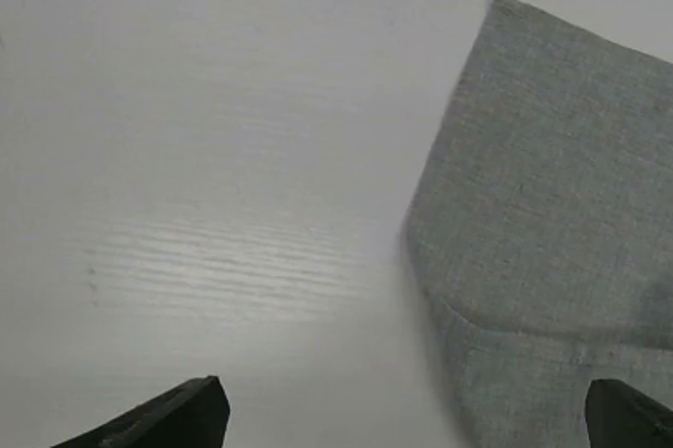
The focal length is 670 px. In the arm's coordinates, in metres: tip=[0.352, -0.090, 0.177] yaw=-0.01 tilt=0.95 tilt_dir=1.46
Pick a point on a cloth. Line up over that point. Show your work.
Cloth: at (615, 222)
Going straight down, the gripper lands at: (370, 371)
Offset right in the image: about 0.118 m
Offset up in the image: about 0.070 m
Image right, in the arm's axes = (cos(yaw), sin(yaw)) = (cos(-0.01), sin(-0.01)) = (1.000, -0.010)
Image up, in the arm's axes = (-sin(yaw), cos(yaw)) = (0.010, 1.000)
Move = offset right * image right + offset up * image up = 0.118 * (1.000, -0.010) + 0.070 * (0.010, 1.000) = (0.119, 0.069) m
New position = tip + move = (0.352, -0.090) + (0.119, 0.069) = (0.471, -0.021) m
Length of the move = sqrt(0.119^2 + 0.069^2) = 0.138 m
Already lined up (within 0.02 m)? 0.138 >= 0.02, so no
